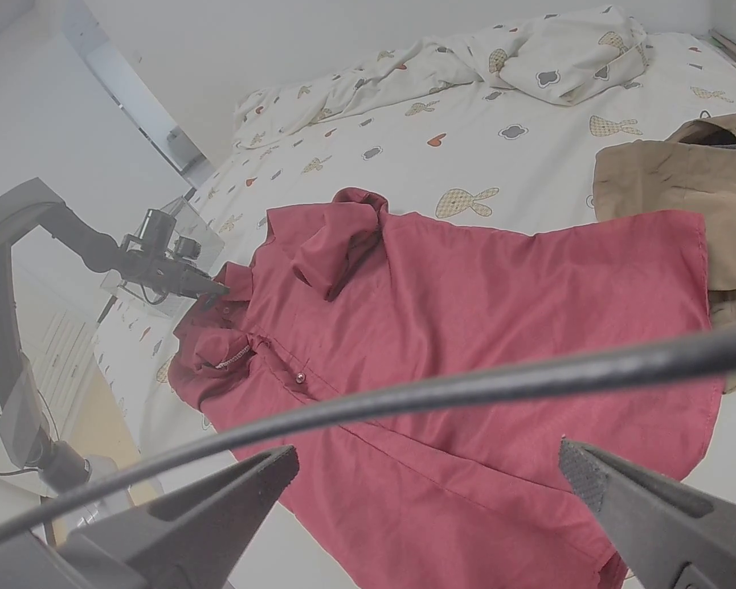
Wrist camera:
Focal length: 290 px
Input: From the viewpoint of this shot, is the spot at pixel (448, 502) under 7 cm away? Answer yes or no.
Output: No.
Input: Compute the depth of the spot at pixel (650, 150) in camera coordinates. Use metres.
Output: 0.180 m.
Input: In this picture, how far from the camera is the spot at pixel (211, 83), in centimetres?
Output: 151.5 cm.
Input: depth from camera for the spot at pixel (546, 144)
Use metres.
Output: 0.346 m.
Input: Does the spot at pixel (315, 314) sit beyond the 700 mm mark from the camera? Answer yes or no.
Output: No.
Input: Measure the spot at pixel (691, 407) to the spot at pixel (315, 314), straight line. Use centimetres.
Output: 37.0 cm.
